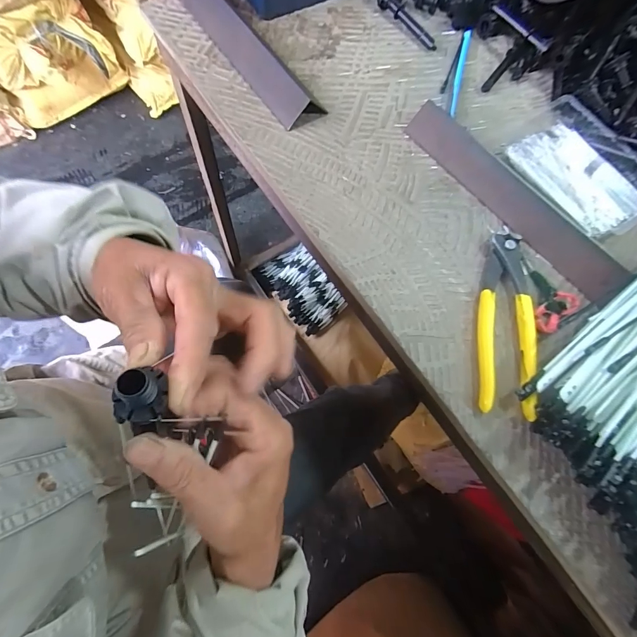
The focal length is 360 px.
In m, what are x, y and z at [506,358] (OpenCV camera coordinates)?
(0.159, 0.034, 0.310)

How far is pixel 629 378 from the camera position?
262mm

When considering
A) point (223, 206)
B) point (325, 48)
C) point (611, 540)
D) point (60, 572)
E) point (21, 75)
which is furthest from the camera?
point (21, 75)

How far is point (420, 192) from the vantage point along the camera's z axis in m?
0.362

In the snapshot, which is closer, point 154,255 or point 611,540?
point 154,255

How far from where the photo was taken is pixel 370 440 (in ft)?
1.492

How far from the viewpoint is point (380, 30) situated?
0.442 meters

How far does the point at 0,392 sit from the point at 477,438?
0.322 m

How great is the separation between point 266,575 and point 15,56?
5.629 feet

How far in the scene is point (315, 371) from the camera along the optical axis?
1.005 meters

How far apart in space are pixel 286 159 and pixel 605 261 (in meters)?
0.305

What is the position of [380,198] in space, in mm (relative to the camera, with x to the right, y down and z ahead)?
(59, -116, 353)

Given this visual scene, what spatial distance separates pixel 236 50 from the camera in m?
0.392

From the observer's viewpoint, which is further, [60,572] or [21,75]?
[21,75]

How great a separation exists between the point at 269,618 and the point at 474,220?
1.181 ft

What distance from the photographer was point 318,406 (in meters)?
0.503

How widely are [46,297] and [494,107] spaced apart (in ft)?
1.561

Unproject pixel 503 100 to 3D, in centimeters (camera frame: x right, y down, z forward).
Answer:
(20.8, -24.5, 42.2)

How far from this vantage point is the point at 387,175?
1.201 ft

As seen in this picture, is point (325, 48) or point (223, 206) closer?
point (325, 48)

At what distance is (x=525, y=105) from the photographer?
42.3cm

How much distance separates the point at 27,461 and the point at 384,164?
0.376 m

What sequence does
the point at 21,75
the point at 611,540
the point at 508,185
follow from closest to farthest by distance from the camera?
1. the point at 611,540
2. the point at 508,185
3. the point at 21,75
